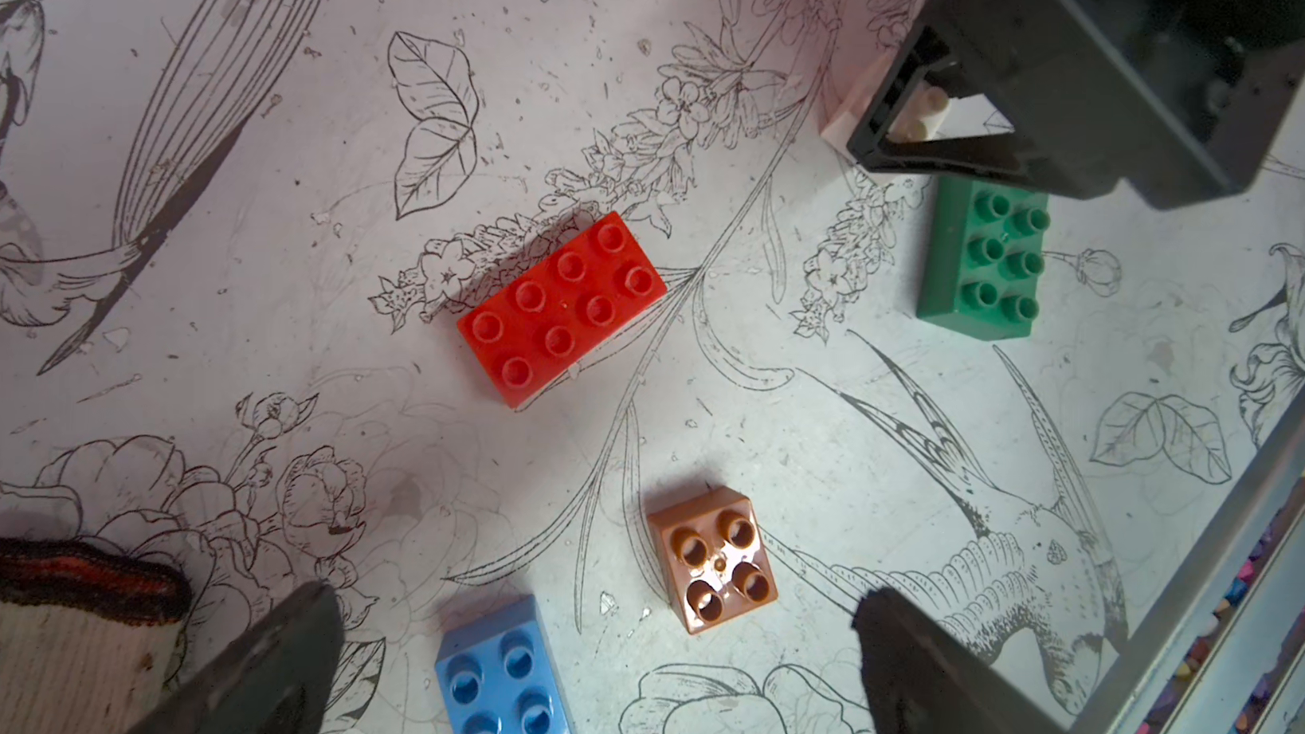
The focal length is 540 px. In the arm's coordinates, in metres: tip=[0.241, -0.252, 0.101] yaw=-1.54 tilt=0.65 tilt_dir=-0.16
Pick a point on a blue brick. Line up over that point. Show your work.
Blue brick: pixel (508, 705)
Going straight down, the gripper lands at: (565, 518)
Offset right in the picture ≈ -0.017 m
Offset up in the picture ≈ -0.044 m
Picture right, in the arm's axes = (cos(yaw), sin(yaw)) = (cos(-1.54), sin(-1.54)) = (0.031, -1.000)
Picture up, in the arm's axes = (-sin(yaw), cos(yaw)) = (1.000, 0.031)
Move = offset right * picture right + offset up * picture up = -0.017 * (0.031, -1.000) + (-0.044) * (1.000, 0.031) = (-0.045, 0.016) m
Target = tip + move = (0.241, -0.252) + (-0.045, 0.016) = (0.196, -0.236) m
Length of the move = sqrt((-0.045)^2 + 0.016^2) = 0.048 m
Lined up before moving (within 0.02 m)? 0.048 >= 0.02, so no
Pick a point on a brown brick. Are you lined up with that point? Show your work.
Brown brick: pixel (713, 557)
Going straight down, the gripper lands at: (565, 518)
Offset right in the picture ≈ 0.046 m
Offset up in the picture ≈ -0.008 m
Picture right, in the arm's axes = (cos(yaw), sin(yaw)) = (cos(-1.54), sin(-1.54)) = (0.031, -1.000)
Picture up, in the arm's axes = (-sin(yaw), cos(yaw)) = (1.000, 0.031)
Move = offset right * picture right + offset up * picture up = 0.046 * (0.031, -1.000) + (-0.008) * (1.000, 0.031) = (-0.007, -0.046) m
Target = tip + move = (0.241, -0.252) + (-0.007, -0.046) = (0.234, -0.298) m
Length of the move = sqrt((-0.007)^2 + (-0.046)^2) = 0.047 m
Lined up (within 0.02 m)? 0.047 >= 0.02, so no
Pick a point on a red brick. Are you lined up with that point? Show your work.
Red brick: pixel (562, 308)
Going straight down, the gripper lands at: (565, 518)
Offset right in the picture ≈ -0.003 m
Offset up in the picture ≈ 0.065 m
Picture right, in the arm's axes = (cos(yaw), sin(yaw)) = (cos(-1.54), sin(-1.54)) = (0.031, -1.000)
Picture up, in the arm's axes = (-sin(yaw), cos(yaw)) = (1.000, 0.031)
Move = offset right * picture right + offset up * picture up = -0.003 * (0.031, -1.000) + 0.065 * (1.000, 0.031) = (0.065, 0.005) m
Target = tip + move = (0.241, -0.252) + (0.065, 0.005) = (0.306, -0.247) m
Length of the move = sqrt(0.065^2 + 0.005^2) = 0.065 m
Lined up (within 0.02 m)? 0.065 >= 0.02, so no
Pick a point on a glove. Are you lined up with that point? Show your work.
Glove: pixel (21, 663)
Going straight down, the gripper lands at: (565, 518)
Offset right in the picture ≈ -0.154 m
Offset up in the picture ≈ -0.031 m
Picture right, in the arm's axes = (cos(yaw), sin(yaw)) = (cos(-1.54), sin(-1.54)) = (0.031, -1.000)
Picture up, in the arm's axes = (-sin(yaw), cos(yaw)) = (1.000, 0.031)
Move = offset right * picture right + offset up * picture up = -0.154 * (0.031, -1.000) + (-0.031) * (1.000, 0.031) = (-0.036, 0.153) m
Target = tip + move = (0.241, -0.252) + (-0.036, 0.153) = (0.205, -0.099) m
Length of the move = sqrt((-0.036)^2 + 0.153^2) = 0.157 m
Lined up (within 0.02 m)? 0.157 >= 0.02, so no
